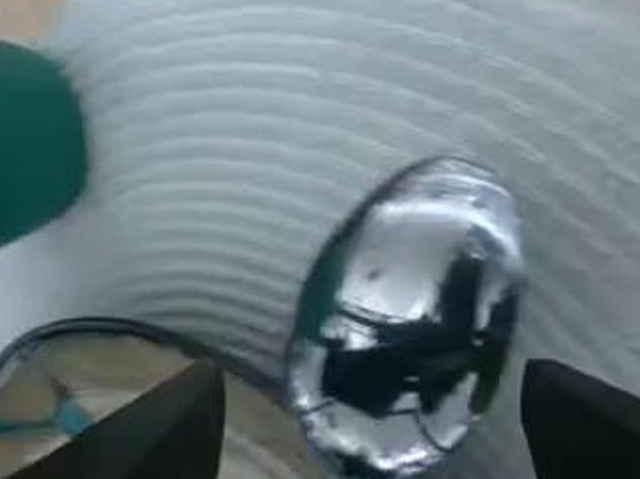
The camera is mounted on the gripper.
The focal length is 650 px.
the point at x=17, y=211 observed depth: 0.173 meters.
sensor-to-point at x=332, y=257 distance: 0.114 meters.
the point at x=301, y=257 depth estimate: 0.145 meters.
